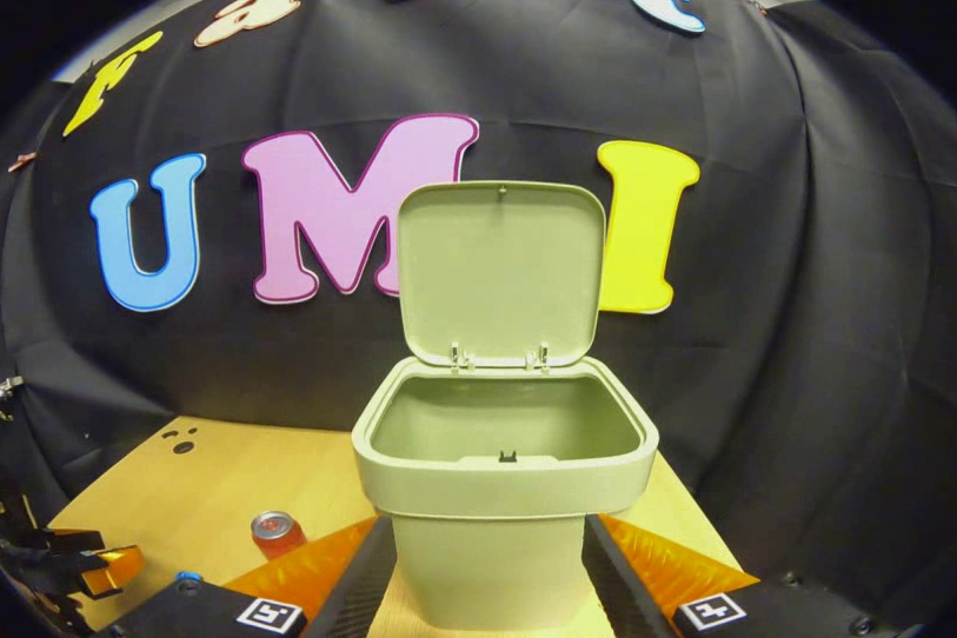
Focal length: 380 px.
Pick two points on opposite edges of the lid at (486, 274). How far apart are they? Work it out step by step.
Actual span ≈ 18.9 cm
Edge pixels: (399, 274), (600, 274)
Span in the image = 600 - 399 = 201 px
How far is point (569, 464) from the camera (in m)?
0.196
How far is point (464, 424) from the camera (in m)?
0.416
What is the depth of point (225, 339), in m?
0.574
